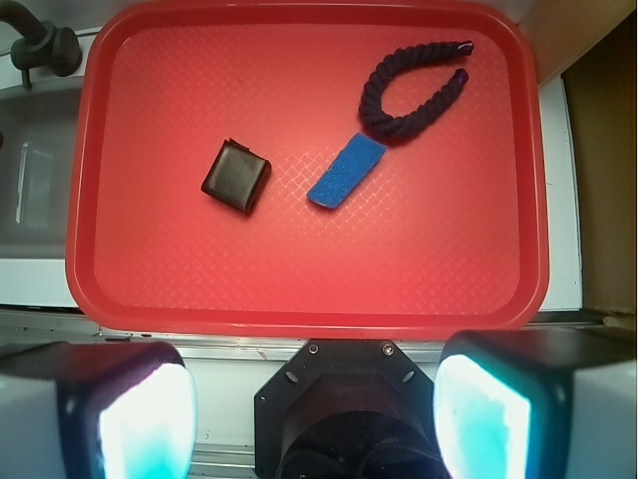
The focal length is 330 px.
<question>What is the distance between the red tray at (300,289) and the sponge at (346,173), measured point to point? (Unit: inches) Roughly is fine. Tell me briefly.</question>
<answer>4 inches</answer>
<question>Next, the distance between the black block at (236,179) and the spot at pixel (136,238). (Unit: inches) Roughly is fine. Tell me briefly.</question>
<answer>I get 4 inches.</answer>
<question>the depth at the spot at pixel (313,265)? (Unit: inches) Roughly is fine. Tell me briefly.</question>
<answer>It's about 10 inches away.</answer>
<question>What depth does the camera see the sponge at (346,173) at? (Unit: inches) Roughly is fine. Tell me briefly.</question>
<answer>10 inches, roughly.</answer>
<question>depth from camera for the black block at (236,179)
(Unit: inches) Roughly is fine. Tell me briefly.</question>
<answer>Looks like 9 inches.</answer>
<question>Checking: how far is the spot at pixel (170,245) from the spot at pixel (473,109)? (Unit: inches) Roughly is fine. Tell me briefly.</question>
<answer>It comes to 10 inches.</answer>
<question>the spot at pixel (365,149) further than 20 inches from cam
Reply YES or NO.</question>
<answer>NO.</answer>
